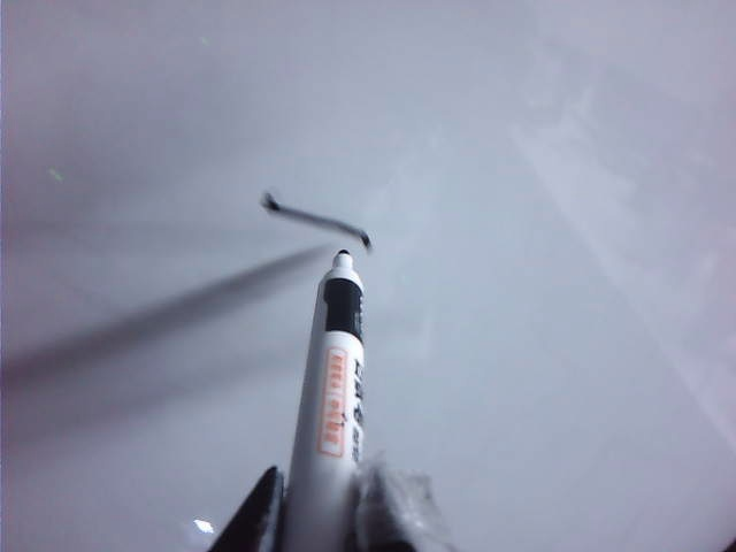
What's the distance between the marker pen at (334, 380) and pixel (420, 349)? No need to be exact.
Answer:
12 cm
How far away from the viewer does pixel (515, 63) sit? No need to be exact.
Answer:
17 cm
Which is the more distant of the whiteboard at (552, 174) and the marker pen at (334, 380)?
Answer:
the whiteboard
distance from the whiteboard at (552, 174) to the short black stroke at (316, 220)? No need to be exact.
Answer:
9 cm
